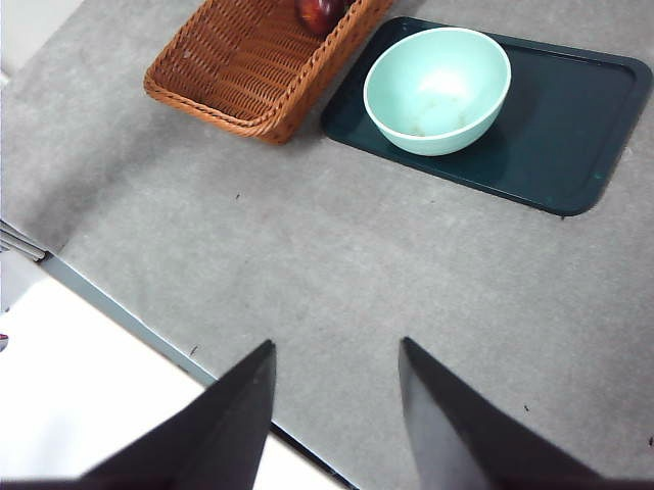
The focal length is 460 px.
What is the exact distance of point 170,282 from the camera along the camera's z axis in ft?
1.480

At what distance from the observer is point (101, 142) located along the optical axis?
57.1cm

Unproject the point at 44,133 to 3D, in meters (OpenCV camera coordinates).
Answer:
(-0.385, -0.147, 0.614)

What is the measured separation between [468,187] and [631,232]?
12.6 centimetres

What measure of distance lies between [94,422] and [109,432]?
20 millimetres

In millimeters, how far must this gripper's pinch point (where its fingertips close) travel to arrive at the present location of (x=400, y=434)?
241

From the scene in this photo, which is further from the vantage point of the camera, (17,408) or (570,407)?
(17,408)

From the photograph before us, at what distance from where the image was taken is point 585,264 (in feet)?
1.136

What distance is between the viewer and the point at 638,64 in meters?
0.394

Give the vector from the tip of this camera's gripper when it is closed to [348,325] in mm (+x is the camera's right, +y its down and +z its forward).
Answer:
(10, 38, 256)

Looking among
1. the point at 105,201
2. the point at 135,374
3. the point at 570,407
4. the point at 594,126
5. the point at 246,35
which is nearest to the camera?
the point at 570,407

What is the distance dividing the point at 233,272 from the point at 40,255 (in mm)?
251

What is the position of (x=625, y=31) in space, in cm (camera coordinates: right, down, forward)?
(26.6, -19.5, 42.1)

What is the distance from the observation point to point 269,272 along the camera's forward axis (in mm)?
423

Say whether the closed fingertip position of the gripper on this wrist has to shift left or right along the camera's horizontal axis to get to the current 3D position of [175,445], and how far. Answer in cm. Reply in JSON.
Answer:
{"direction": "left", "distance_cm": 2.7}

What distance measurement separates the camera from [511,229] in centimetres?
37.5

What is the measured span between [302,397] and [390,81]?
0.948 ft

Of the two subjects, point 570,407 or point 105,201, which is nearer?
point 570,407

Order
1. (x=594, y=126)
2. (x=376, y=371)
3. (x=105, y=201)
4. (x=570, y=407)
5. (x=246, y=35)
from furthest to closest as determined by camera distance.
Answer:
(x=246, y=35), (x=105, y=201), (x=594, y=126), (x=376, y=371), (x=570, y=407)

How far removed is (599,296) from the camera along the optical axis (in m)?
0.334

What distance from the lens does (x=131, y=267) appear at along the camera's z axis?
1.551 ft

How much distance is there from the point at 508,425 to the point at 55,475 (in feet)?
1.472

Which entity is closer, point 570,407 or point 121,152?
point 570,407

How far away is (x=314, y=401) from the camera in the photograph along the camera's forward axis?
36.1 cm

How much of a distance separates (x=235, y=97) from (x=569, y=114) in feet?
1.127

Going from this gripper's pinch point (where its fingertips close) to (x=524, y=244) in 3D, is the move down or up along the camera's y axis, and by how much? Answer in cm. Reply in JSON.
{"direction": "up", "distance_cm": 2.9}

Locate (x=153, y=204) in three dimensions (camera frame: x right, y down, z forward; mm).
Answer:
(-197, -42, 501)
